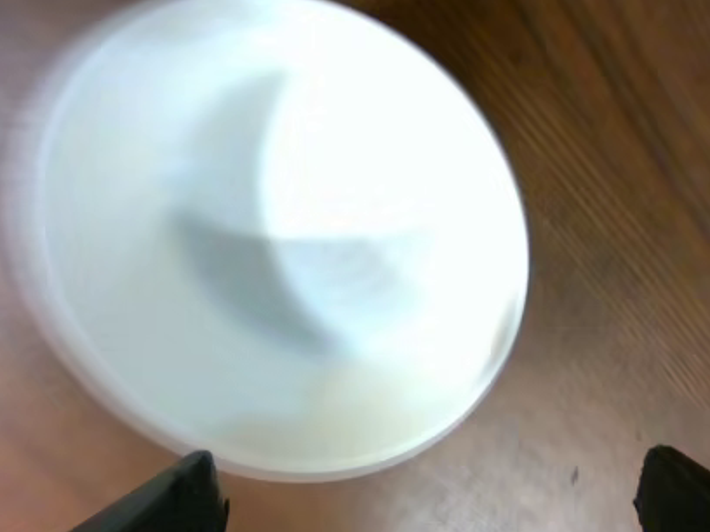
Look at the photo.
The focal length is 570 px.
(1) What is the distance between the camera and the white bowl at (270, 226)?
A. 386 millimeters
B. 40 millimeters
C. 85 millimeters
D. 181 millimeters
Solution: D
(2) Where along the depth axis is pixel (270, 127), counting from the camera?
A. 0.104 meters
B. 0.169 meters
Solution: B
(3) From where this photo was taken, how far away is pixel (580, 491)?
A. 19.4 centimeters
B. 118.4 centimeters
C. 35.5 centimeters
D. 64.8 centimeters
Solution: A
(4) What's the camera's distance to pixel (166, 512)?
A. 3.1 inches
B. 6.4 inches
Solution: A
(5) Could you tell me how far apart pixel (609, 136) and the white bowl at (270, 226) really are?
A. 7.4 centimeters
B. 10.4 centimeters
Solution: B
